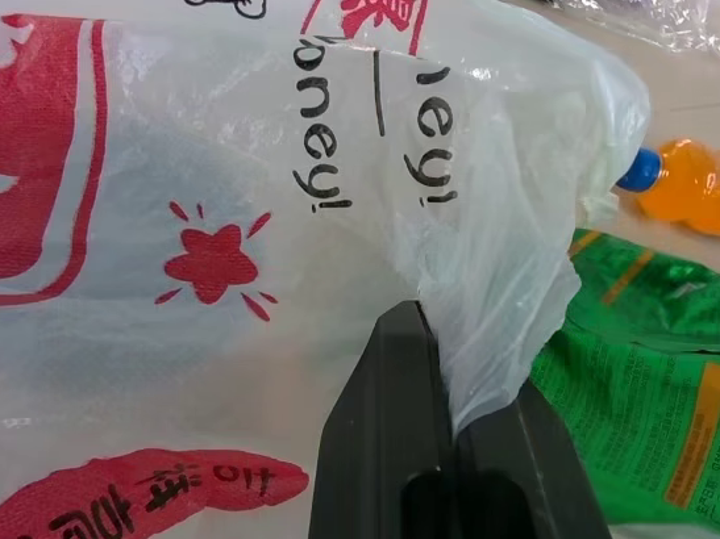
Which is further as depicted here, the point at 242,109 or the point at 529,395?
the point at 242,109

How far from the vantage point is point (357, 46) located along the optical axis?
97 mm

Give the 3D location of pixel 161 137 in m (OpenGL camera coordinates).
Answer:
(-0.038, 0.026, -0.102)

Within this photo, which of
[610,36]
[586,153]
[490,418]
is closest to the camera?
[490,418]

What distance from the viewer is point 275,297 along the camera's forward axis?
114mm

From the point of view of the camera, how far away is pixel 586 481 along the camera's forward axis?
0.188 ft

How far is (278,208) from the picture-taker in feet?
0.34

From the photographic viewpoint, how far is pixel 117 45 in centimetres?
10.1

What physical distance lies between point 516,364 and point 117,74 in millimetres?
89

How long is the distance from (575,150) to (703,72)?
0.50m

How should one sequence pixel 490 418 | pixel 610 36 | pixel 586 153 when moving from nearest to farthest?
pixel 490 418, pixel 586 153, pixel 610 36

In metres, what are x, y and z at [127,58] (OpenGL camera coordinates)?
(-0.044, 0.040, -0.101)

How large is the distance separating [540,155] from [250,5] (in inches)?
2.59

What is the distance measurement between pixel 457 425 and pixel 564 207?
0.120 ft

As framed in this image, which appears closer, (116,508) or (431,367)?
(431,367)

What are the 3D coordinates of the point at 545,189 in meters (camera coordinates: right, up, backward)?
(0.028, 0.012, -0.078)

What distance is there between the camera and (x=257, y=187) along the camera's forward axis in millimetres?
104

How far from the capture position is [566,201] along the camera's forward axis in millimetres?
78

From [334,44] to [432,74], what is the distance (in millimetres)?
20

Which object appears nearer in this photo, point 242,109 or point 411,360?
point 411,360

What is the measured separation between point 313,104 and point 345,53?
0.036ft

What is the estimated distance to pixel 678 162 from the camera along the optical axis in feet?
1.05

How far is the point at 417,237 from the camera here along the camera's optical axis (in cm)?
9.1
